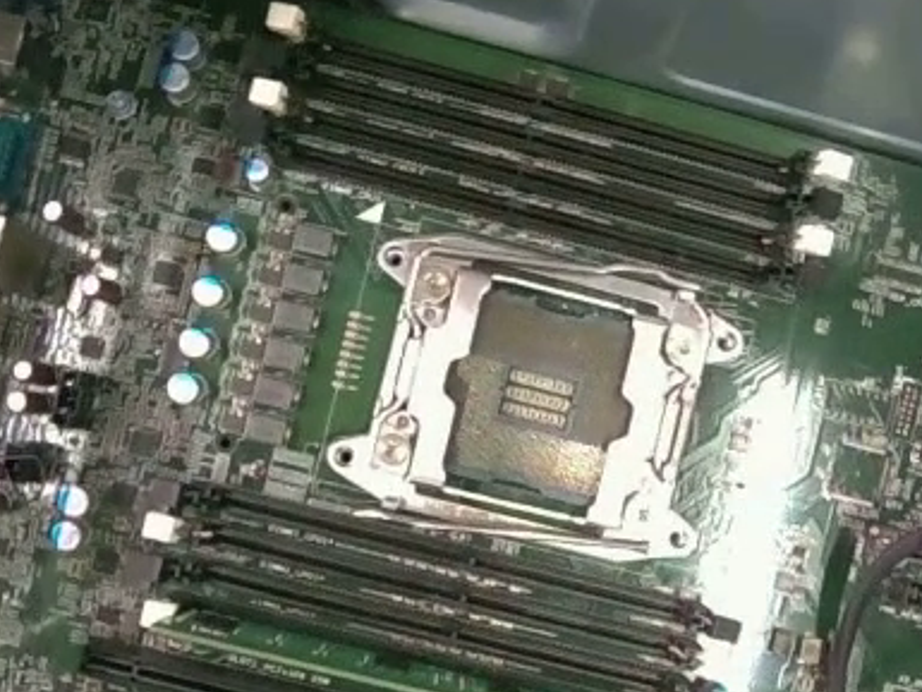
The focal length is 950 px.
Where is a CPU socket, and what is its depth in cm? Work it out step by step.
Position in the image: (542, 374)
Endpoints: (512, 536), (560, 262)
Size in pixels = √((560 − 512)² + (536 − 262)²) = 278 px
True size ≈ 7.6 cm
Depth = focal length × true size / size in pixels = 950 × 7.6 / 278 = 26.0 cm
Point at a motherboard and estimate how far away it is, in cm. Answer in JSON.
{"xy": [463, 401], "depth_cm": 25.6}
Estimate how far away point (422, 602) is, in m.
0.26
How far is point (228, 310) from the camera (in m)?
0.26
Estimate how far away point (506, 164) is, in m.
0.26
